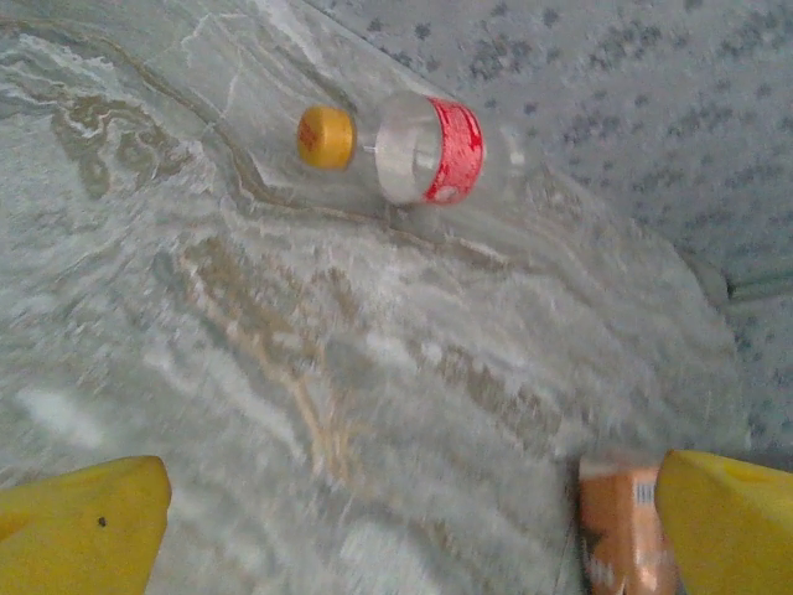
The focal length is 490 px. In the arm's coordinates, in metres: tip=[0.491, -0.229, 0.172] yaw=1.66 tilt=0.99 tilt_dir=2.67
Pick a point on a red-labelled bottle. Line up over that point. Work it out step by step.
Red-labelled bottle: at (423, 150)
Going straight down, the gripper lands at: (187, 473)
Offset right in the picture ≈ 0.081 m
Offset up in the picture ≈ 0.161 m
Picture right, in the arm's axes = (cos(yaw), sin(yaw)) = (cos(1.66), sin(1.66)) = (-0.089, 0.996)
Picture up, in the arm's axes = (-sin(yaw), cos(yaw)) = (-0.996, -0.089)
Move = offset right × picture right + offset up × picture up = 0.081 × (-0.089, 0.996) + 0.161 × (-0.996, -0.089) = (-0.168, 0.066) m
New position = tip + move = (0.491, -0.229) + (-0.168, 0.066) = (0.323, -0.163) m
Distance to move = √((-0.168)² + 0.066²) = 0.180 m
Already lined up (within 0.02 m)? 0.180 ≥ 0.02, so no
